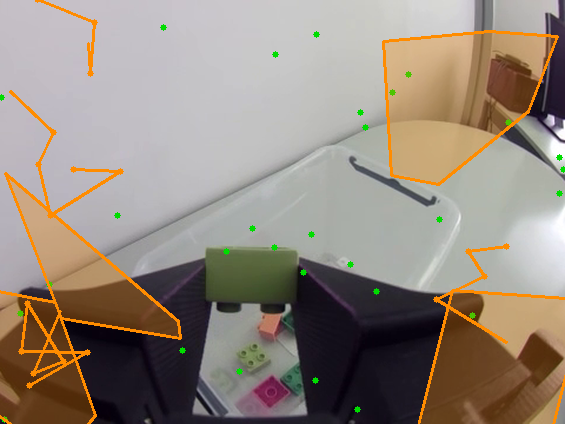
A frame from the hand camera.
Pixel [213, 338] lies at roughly 0.326 metres from the camera.
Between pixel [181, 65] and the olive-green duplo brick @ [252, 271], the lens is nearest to the olive-green duplo brick @ [252, 271].
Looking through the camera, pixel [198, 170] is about 0.482 metres away.
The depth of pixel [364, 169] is 0.313 metres.
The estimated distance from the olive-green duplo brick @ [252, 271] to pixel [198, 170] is 0.427 metres.
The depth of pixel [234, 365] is 0.298 metres.
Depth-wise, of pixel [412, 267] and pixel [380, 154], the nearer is pixel [412, 267].
